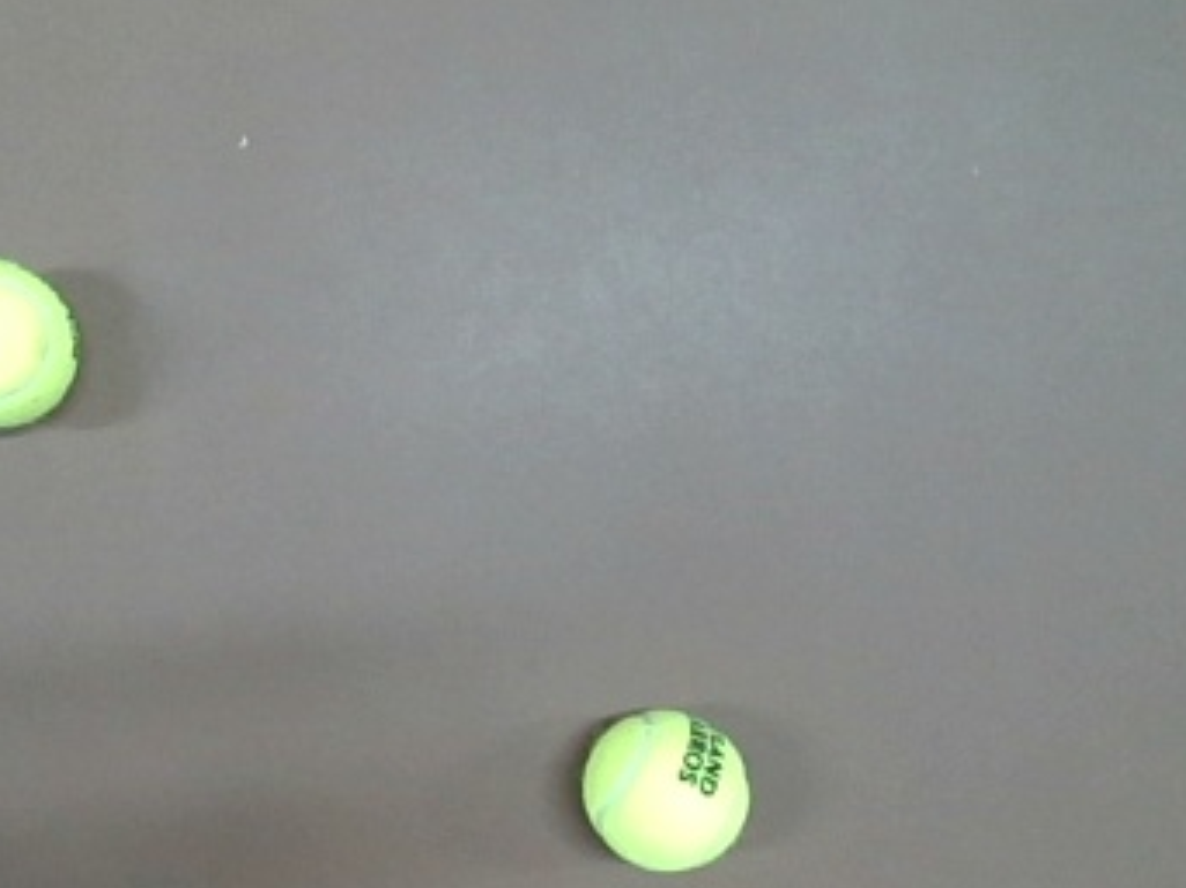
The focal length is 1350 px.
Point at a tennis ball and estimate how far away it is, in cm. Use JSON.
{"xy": [667, 775], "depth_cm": 54.1}
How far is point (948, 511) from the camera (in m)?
0.585
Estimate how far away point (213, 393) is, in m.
0.586
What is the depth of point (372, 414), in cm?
58.5
